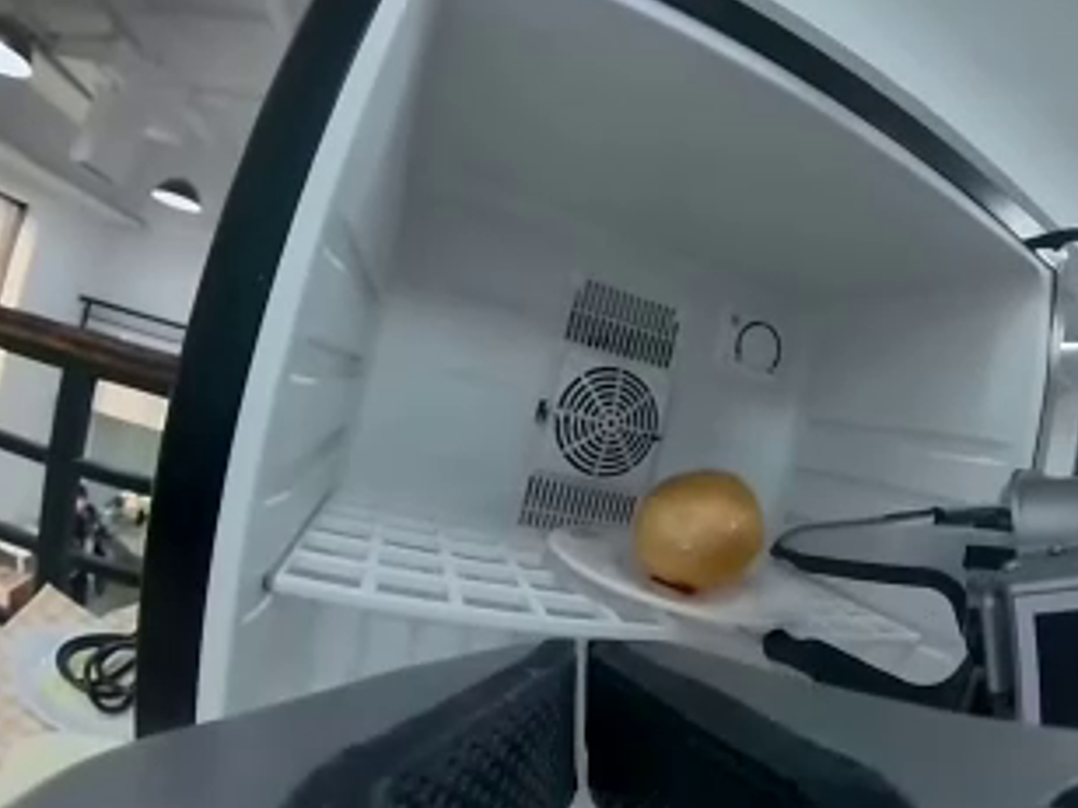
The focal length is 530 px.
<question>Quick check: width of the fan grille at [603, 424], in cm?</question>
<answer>Roughly 8.5 centimetres.</answer>
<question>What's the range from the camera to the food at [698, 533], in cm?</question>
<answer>Roughly 25.7 centimetres from the viewpoint.</answer>
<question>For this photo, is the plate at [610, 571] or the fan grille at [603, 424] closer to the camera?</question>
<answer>The plate is closer to the camera.</answer>
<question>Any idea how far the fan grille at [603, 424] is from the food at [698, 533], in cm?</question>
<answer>That's roughly 14.4 centimetres.</answer>
